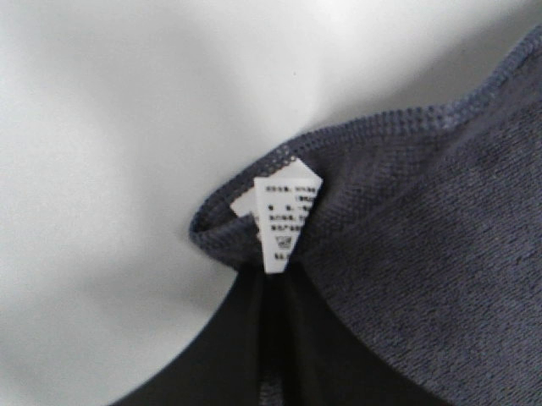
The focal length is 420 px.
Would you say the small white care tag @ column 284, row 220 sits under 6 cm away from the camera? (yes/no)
No.
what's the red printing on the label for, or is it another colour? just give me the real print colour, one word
Black
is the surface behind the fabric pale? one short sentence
Yes, the surface behind the fabric is pale.
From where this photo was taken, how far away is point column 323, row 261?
12.6 cm.
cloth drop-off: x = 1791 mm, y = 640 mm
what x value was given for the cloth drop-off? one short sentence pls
The cloth drop-off x is 1791 mm.
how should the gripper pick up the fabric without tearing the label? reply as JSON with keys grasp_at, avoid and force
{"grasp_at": "stitched edge of the fabric", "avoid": "pulling on the label", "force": "gentle"}
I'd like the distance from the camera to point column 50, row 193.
11.1 cm.
